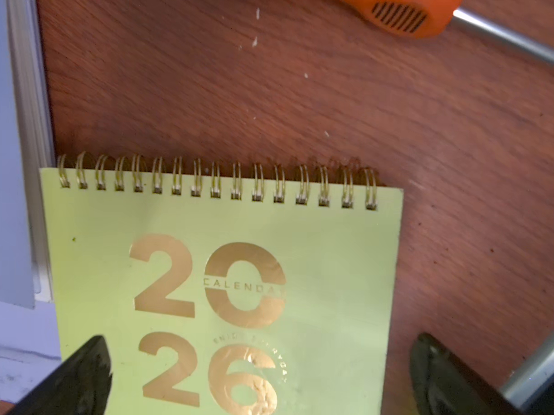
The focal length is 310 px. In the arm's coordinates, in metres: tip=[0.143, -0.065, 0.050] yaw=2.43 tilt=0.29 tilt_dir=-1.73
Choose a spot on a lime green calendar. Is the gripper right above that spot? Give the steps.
Lime green calendar: at (230, 278)
Spot straight below the gripper: (277, 300)
Error right in the picture ≈ -0.019 m
Error up in the picture ≈ 0.008 m
Picture right, in the arm's axes = (cos(yaw), sin(yaw)) = (cos(2.43), sin(2.43)) = (-0.757, 0.653)
Picture up, in the arm's axes = (-sin(yaw), cos(yaw)) = (-0.653, -0.757)
Move = error right * picture right + error up * picture up = -0.019 * (-0.757, 0.653) + 0.008 * (-0.653, -0.757) = (0.009, -0.018) m
Goal = tip + move = (0.143, -0.065) + (0.009, -0.018) = (0.152, -0.083) m
Distance to move = sqrt(0.009^2 + (-0.018)^2) = 0.02012 m
Lined up (within 0.02 m)? 0.02012 >= 0.02, so no
